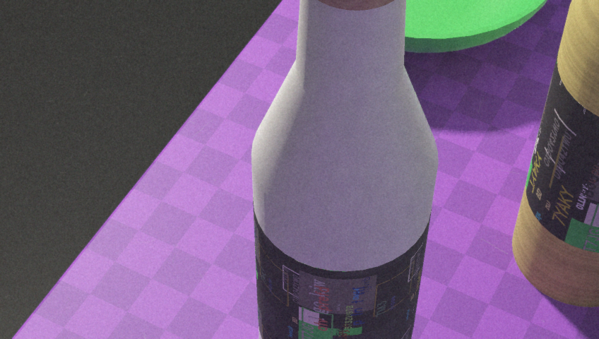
- How far off is point column 434, row 49 from point column 131, row 261 (millimetres)? Just the number.
= 177
- Determine the distance from point column 508, row 78 to point column 40, row 293. (in millimetres) Just the number.
= 1160
- What's the z-distance of point column 564, row 179 from the camera (millimetres)? Just the number.
= 449
- Work out which of point column 414, row 178 and point column 508, row 78 is closer to the camera.
= point column 414, row 178
- distance camera point column 434, row 49
(in millimetres) Just the number.
= 562
- Could you estimate how far point column 404, row 129 is from the camera (millimetres)? Just the number.
= 346
